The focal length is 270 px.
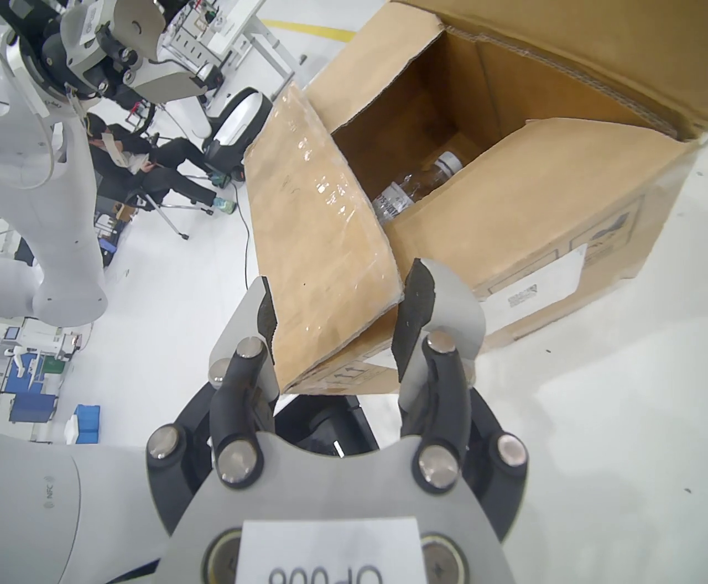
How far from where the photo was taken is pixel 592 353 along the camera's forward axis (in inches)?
7.59

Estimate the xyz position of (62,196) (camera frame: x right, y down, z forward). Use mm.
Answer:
(-324, -100, 285)

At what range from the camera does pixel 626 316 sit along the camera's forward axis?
0.607 ft

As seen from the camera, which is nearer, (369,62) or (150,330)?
(369,62)

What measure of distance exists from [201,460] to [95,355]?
13.576ft

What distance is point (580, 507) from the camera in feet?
0.567

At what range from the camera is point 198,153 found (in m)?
1.945

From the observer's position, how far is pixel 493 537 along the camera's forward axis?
4.6 cm

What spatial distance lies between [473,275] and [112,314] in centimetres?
403.4

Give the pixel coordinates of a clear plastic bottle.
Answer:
[420, 184]

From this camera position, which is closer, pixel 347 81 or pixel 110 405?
pixel 347 81

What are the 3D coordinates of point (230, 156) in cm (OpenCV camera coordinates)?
(-83.9, -93.5, 194.0)

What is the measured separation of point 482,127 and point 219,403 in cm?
32.1

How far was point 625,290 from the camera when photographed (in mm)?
189

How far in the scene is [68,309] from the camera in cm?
39.0

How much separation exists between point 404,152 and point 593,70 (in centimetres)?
21.7

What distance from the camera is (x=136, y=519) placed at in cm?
32.7

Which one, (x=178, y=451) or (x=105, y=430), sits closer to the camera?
(x=178, y=451)
